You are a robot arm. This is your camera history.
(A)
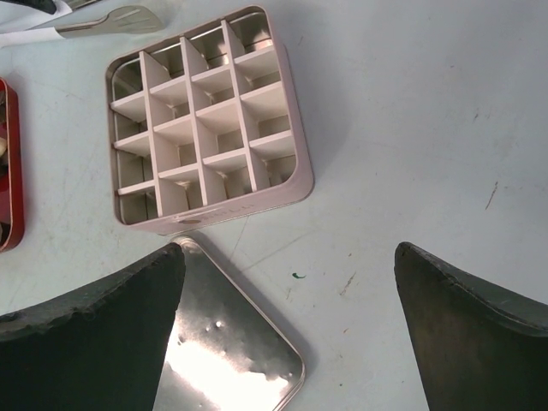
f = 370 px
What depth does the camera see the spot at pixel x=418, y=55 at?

34.2 cm.

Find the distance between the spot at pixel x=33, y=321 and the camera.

7.5 cm.

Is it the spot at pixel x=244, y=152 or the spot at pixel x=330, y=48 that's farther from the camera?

The spot at pixel x=330, y=48.

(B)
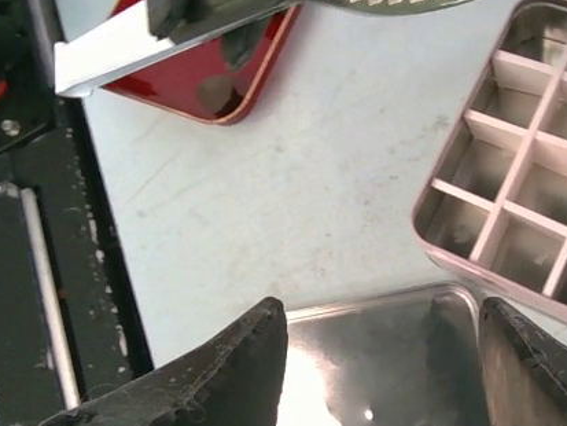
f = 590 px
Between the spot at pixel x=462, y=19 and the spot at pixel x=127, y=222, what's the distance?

30.8 cm.

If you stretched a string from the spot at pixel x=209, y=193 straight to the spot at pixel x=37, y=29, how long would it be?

26.3 cm.

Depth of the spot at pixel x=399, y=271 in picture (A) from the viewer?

14.1 cm.

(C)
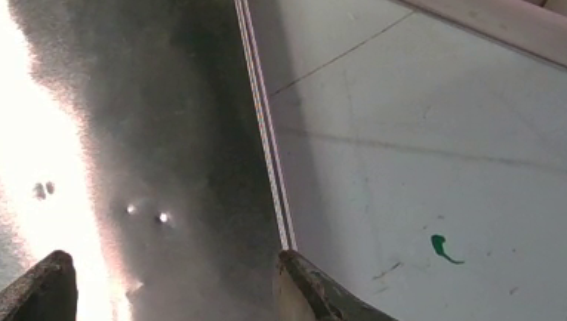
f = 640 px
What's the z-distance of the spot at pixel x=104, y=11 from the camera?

20.4 cm.

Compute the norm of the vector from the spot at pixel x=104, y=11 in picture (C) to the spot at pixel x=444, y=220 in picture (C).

12.7 cm.

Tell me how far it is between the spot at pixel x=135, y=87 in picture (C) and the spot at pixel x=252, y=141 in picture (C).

4.2 cm.

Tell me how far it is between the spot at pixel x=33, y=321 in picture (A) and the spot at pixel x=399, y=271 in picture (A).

11.7 cm.

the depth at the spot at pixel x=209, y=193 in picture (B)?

48.3 cm.

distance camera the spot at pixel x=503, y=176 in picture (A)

29.9 cm.

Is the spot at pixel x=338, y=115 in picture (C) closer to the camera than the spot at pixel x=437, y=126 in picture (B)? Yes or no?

Yes.

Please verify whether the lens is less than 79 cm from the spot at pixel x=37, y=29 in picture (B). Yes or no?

Yes.

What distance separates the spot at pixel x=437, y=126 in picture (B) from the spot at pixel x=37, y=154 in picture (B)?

35.2 cm.

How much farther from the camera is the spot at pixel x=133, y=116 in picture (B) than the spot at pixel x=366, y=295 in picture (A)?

22.0 cm.

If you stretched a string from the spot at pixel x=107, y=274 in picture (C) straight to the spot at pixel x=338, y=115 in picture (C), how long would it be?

9.6 cm.

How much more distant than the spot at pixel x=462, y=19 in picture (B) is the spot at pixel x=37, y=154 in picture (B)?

12.1 cm.

